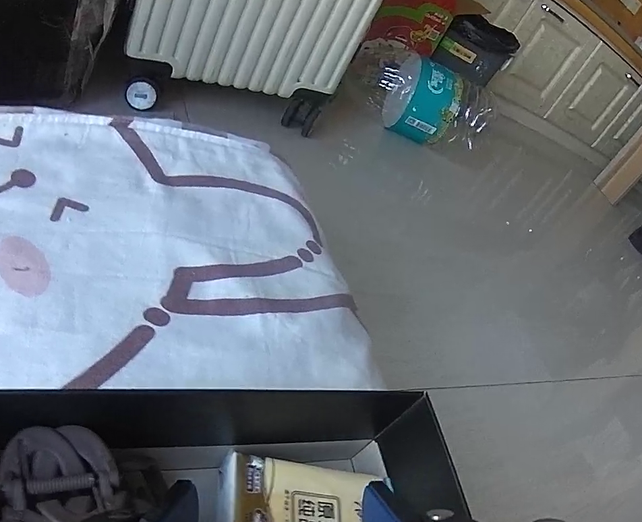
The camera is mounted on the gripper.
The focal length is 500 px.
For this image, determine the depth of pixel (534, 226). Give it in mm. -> Approx. 1033 mm.
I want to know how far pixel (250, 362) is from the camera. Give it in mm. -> Approx. 261 mm.
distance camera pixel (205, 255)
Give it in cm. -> Approx. 30.3 cm.
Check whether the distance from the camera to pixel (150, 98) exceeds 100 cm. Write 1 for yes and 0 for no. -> 0
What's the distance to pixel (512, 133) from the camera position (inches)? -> Approx. 57.6 in.
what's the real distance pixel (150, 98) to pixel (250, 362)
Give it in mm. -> Approx. 578 mm.
